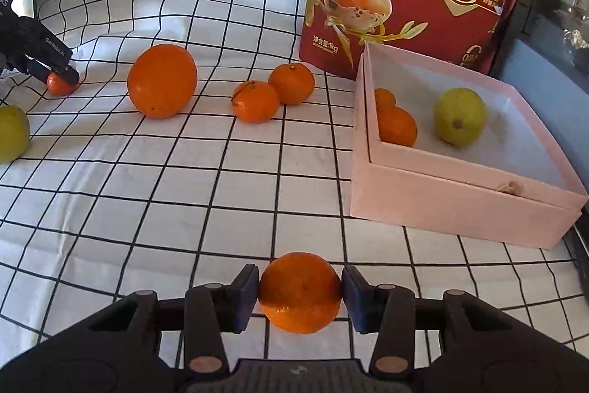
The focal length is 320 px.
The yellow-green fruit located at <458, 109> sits 272 millimeters from the camera.
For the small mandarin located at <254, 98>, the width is 45 millimeters.
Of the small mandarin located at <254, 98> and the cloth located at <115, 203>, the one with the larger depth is the small mandarin.
